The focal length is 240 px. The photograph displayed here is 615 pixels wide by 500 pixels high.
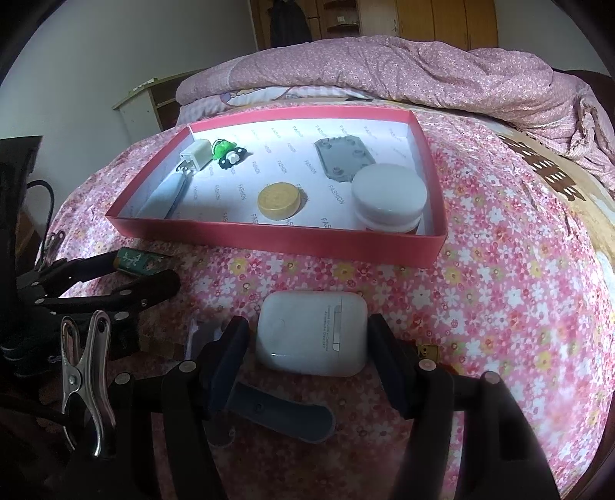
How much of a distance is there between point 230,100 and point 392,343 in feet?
2.813

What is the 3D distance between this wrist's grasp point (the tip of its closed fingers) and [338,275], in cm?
3.4

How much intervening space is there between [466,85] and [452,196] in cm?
50.5

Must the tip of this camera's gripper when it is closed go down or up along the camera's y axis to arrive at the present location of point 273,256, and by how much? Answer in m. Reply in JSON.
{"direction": "up", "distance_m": 0.038}

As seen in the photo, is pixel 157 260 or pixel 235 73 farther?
pixel 235 73

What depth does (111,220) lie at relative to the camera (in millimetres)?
169

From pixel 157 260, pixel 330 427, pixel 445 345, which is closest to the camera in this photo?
pixel 330 427

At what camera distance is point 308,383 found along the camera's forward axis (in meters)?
0.108

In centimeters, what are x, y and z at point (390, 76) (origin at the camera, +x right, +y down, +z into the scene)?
(23.1, -50.9, 48.6)

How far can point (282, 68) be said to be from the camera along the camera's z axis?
54.6 cm

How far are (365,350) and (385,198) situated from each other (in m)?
0.073

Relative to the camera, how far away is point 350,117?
219 mm

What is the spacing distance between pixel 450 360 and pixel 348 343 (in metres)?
0.060

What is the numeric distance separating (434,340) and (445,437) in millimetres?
76

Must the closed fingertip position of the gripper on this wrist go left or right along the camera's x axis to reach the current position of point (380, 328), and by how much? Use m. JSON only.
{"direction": "right", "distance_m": 0.031}

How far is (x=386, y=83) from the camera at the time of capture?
498 mm

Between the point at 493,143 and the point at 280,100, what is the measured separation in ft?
2.031

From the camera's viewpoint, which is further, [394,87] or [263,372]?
[394,87]

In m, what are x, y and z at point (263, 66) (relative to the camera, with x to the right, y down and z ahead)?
(-0.139, -0.610, 0.559)

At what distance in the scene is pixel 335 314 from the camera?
10.6cm

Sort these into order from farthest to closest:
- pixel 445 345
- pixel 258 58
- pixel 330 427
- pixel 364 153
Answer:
1. pixel 258 58
2. pixel 364 153
3. pixel 445 345
4. pixel 330 427

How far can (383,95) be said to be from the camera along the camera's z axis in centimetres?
52.6

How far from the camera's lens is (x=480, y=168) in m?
0.164

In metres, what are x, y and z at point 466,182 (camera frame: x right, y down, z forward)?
(0.132, -0.063, 0.156)

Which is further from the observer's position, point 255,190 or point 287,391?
point 255,190

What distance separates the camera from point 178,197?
20.6 cm

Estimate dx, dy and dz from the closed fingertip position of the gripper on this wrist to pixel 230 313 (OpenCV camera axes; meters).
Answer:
(-0.047, -0.004, 0.005)
